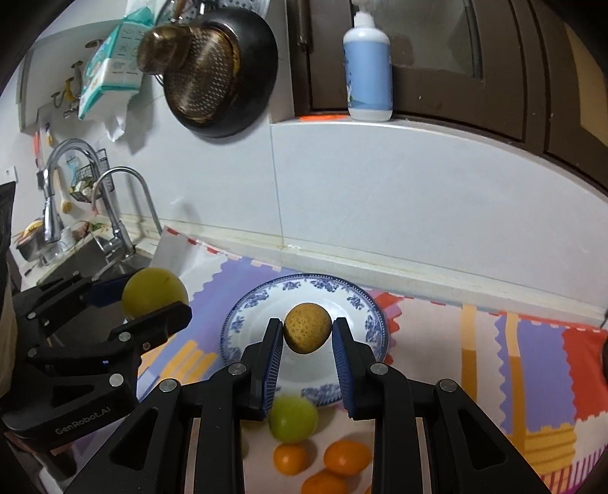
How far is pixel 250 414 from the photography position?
6.4 cm

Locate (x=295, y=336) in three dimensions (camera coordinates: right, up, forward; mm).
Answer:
(-6, -38, 115)

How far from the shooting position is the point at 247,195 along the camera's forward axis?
0.375 metres

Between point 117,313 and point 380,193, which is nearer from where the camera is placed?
point 380,193

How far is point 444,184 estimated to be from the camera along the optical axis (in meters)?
0.242

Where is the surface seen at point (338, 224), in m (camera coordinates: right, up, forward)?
(0.045, 0.055, 0.338)

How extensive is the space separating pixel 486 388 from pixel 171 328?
13.33 inches

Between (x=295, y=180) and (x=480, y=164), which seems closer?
(x=480, y=164)

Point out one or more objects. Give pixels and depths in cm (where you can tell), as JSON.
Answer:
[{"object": "small speckled yellow-brown fruit", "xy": [308, 333], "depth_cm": 11.4}, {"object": "small green fruit", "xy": [293, 418], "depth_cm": 16.8}, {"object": "colourful mat", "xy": [532, 361]}]

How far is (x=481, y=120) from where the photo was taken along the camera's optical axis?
215 millimetres

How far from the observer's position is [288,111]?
30.9 centimetres

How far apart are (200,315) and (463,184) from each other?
417 millimetres

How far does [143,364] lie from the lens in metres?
0.255

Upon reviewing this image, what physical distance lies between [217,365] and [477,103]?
1.651 feet

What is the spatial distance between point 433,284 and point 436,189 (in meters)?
0.139

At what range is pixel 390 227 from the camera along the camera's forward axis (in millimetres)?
308

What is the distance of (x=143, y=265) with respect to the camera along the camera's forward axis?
1.627 feet
